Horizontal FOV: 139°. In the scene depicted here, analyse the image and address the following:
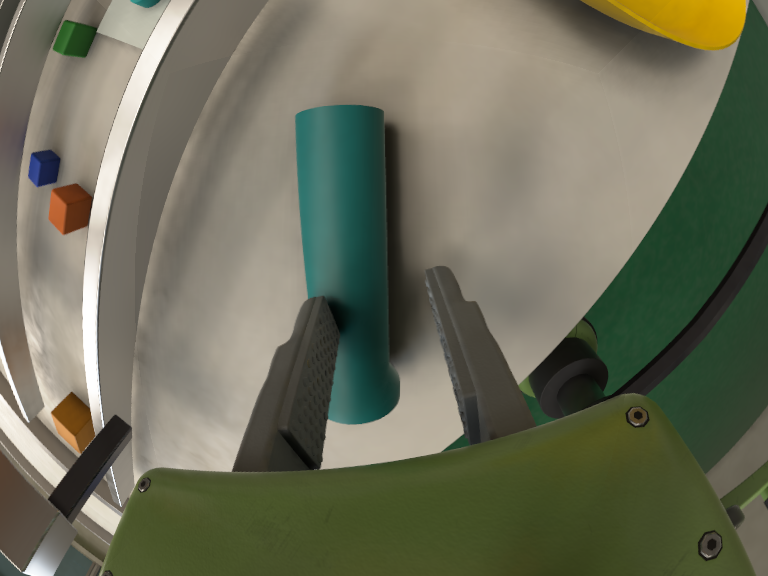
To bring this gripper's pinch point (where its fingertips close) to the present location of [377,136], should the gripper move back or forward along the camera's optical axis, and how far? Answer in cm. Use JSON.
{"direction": "back", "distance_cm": 2.5}

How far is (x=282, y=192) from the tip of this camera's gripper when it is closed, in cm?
7.7

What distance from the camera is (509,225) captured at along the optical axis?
0.531 ft

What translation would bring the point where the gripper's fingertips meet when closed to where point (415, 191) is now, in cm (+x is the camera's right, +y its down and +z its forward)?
(1.8, -5.2, 1.2)

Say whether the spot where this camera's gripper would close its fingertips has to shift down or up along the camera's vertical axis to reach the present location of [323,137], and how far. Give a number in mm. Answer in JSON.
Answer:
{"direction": "up", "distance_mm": 61}

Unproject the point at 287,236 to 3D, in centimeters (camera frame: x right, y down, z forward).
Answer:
(-5.4, -2.9, 17.1)

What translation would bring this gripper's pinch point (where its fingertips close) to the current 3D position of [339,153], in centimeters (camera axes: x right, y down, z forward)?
(-1.5, -5.4, -3.1)

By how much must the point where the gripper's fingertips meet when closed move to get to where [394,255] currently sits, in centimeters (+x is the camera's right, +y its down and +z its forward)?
(0.8, -2.0, 2.6)

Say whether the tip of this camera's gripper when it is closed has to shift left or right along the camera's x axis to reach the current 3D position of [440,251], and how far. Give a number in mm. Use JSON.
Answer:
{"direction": "right", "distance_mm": 33}

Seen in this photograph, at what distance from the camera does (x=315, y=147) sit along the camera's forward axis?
11.6 centimetres

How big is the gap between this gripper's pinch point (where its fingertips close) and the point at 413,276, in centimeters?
3.6

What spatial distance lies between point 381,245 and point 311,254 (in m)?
0.03

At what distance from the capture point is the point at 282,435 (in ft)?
0.24

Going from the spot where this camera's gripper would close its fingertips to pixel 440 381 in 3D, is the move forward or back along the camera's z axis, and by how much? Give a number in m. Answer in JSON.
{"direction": "forward", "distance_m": 0.058}

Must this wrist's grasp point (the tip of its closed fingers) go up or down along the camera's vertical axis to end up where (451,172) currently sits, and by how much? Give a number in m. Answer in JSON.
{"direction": "up", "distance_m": 0.061}

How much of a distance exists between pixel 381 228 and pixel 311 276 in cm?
3.8

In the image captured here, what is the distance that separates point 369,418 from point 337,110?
0.14m

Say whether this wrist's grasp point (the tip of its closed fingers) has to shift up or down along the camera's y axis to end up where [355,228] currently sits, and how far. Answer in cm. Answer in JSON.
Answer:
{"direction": "up", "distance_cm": 2.6}

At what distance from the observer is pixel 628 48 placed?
111 millimetres

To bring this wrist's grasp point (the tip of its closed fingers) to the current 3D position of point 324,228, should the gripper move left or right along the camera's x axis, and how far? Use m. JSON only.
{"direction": "left", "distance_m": 0.022}
